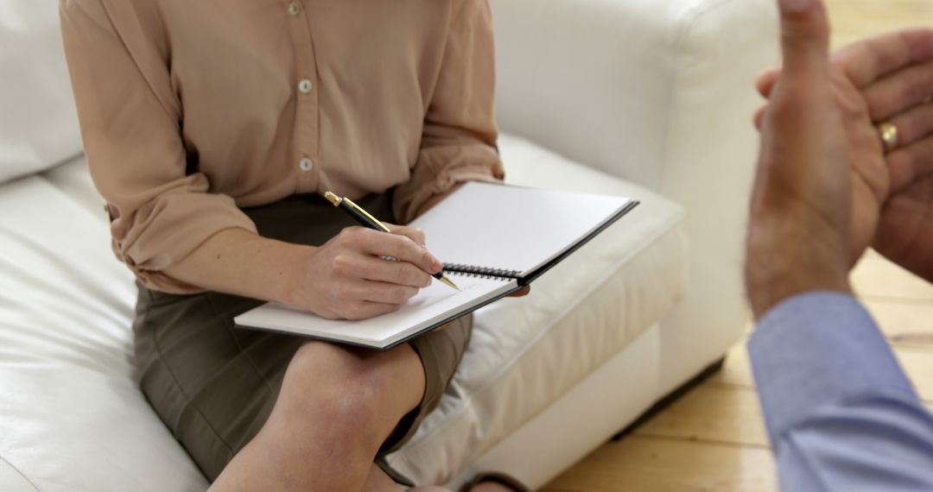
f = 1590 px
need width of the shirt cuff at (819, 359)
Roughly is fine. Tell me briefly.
I'd say 0.1 meters.
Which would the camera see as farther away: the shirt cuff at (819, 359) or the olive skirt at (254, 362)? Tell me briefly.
I think the olive skirt.
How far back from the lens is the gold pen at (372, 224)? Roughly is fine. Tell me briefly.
About 1.4 meters.
